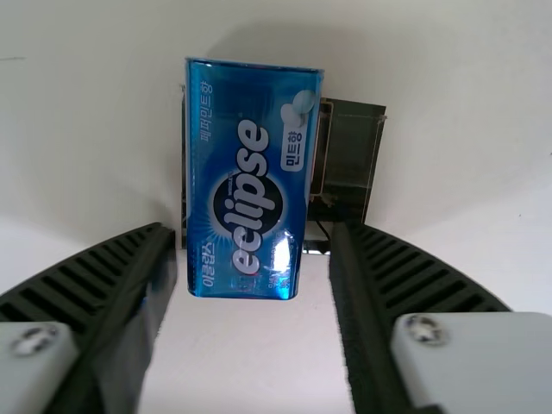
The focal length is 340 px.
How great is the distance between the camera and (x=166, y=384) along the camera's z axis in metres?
0.152

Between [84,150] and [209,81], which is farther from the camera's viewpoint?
[84,150]

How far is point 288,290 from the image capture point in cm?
11.4

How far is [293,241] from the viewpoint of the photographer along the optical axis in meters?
0.108

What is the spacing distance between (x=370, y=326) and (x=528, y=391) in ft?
0.095

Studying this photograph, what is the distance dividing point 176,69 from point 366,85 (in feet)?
0.209

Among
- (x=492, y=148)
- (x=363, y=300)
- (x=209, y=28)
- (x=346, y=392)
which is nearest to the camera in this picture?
(x=363, y=300)

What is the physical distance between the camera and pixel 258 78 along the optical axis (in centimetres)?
9.1

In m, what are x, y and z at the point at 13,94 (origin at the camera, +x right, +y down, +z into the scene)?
(-0.084, -0.034, 0.107)

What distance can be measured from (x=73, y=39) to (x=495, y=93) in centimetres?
14.3

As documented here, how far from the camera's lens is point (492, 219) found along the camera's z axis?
13.6 centimetres

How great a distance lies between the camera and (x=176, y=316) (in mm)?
140

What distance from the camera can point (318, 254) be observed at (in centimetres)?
13.5

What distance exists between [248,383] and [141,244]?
0.301 feet

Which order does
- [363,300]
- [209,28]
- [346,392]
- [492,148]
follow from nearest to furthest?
1. [363,300]
2. [209,28]
3. [492,148]
4. [346,392]

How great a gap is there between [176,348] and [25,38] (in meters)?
0.126

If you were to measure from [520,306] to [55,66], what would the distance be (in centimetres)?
20.8

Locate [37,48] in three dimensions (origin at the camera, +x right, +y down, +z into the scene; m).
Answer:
(-0.074, -0.047, 0.103)

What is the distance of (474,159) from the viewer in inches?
4.99

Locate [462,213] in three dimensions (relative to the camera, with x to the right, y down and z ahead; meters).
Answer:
(0.075, 0.005, 0.134)

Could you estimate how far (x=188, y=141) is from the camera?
0.319 ft

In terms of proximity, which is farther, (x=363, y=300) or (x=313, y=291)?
(x=313, y=291)

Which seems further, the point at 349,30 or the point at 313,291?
the point at 313,291
